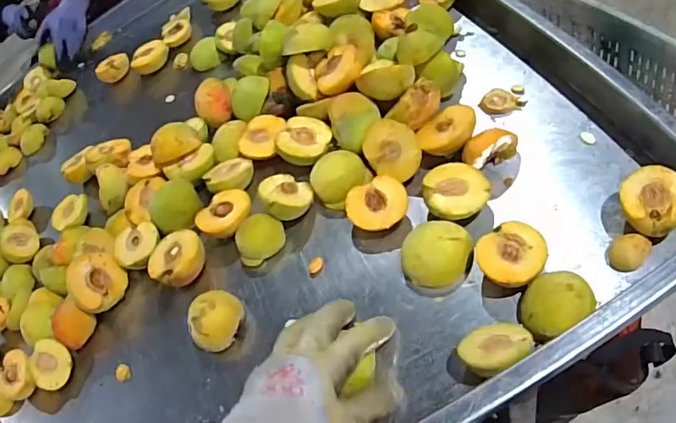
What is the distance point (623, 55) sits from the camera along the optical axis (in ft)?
2.787

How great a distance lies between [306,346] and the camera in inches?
16.00

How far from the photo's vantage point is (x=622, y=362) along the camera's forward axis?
1.776ft

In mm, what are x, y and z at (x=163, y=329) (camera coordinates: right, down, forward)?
(-188, 122, 542)

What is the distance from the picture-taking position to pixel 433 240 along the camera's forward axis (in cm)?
46.6

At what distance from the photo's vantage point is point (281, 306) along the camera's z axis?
0.515m

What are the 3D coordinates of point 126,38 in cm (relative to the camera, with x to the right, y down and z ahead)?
(-45.9, -37.7, 105.3)

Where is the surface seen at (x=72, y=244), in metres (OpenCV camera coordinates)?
(-0.330, 0.033, 0.605)

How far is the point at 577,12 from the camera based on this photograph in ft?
2.953

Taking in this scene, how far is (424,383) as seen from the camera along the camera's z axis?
42.5cm

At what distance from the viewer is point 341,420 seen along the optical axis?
363 millimetres

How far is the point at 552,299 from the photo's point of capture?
1.295ft
